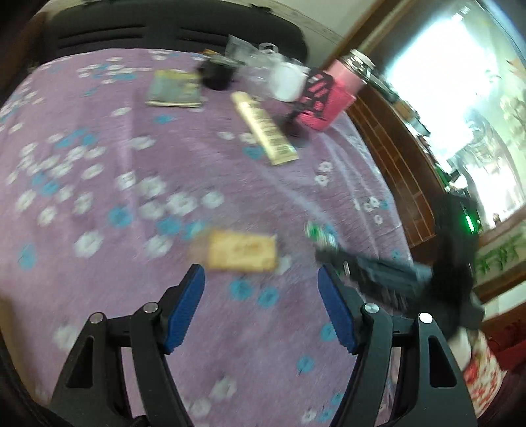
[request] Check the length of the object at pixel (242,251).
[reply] 0.084 meters
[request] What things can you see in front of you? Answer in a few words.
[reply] A flowered tablecloth, a small yellow block-like item, a long yellowish item, a pink container, a white container, a chair and some plants.
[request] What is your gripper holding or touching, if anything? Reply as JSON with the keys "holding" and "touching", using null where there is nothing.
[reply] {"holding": null, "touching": null}
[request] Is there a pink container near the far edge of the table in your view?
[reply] Yes, a pink container stands near the far edge of the table.
